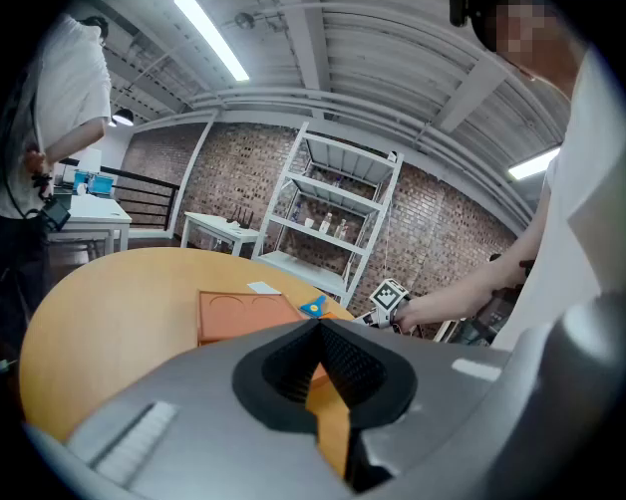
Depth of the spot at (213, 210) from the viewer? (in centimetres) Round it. 214 cm
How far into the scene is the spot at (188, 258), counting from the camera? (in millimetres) 550 mm
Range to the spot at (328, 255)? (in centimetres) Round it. 194 cm
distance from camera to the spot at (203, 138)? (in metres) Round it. 2.01 m
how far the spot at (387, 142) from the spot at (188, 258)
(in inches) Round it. 97 in
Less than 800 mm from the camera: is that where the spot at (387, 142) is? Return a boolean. false
